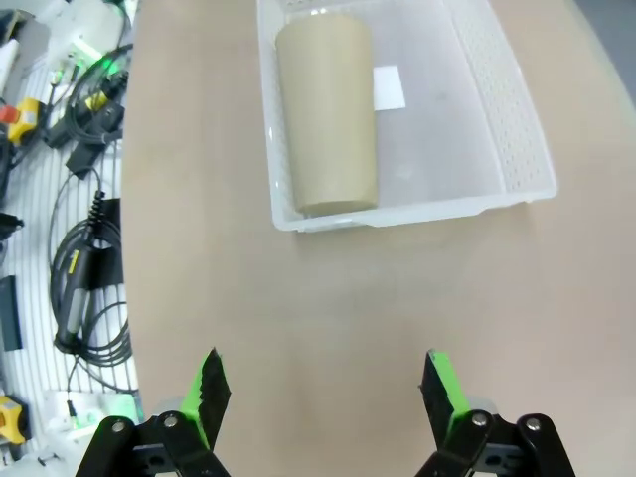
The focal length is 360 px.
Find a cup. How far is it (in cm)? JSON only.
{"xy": [327, 111], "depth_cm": 24.9}
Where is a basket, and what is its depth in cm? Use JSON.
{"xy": [497, 130], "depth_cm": 30.6}
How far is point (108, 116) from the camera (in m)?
0.532
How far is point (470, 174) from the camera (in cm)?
30.5
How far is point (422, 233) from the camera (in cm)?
30.5
